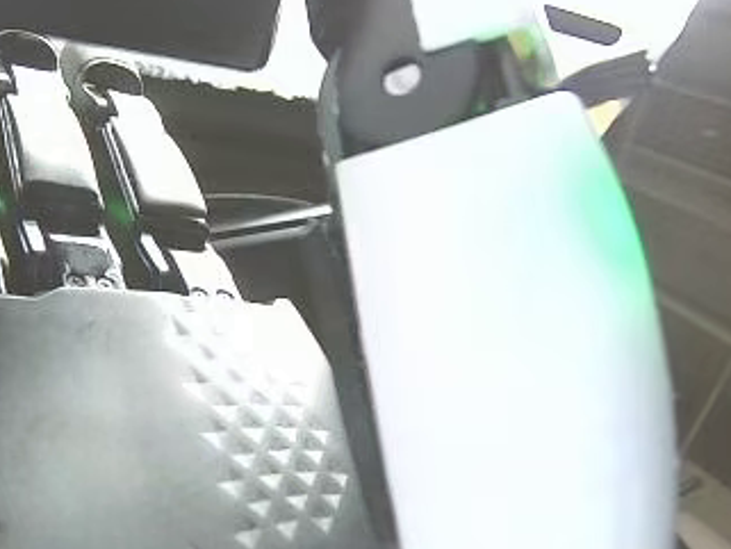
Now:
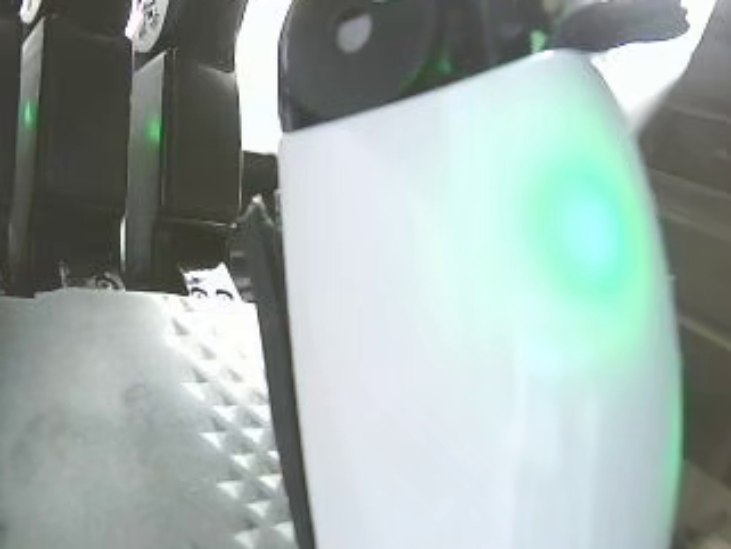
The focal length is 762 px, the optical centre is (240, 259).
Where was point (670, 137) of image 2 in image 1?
[658, 115]
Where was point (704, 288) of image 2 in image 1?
[684, 267]
